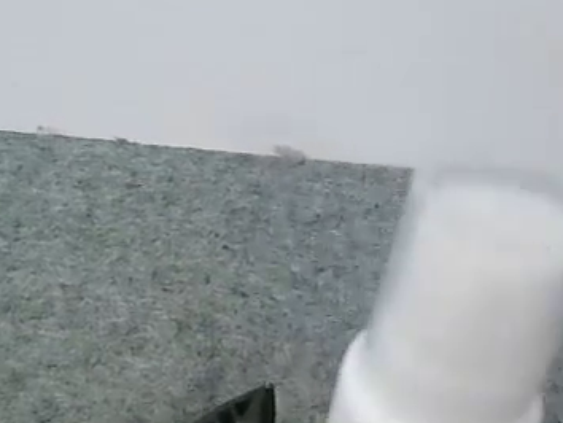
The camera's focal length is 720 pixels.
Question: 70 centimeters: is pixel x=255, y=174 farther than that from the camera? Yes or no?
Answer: No

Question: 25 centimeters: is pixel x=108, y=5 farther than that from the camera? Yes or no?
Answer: Yes

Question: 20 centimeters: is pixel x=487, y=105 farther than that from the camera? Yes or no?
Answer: Yes

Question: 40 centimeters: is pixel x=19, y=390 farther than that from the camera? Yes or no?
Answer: No

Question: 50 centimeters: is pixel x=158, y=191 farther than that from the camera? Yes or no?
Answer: No

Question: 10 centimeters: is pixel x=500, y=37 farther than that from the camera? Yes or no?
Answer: Yes

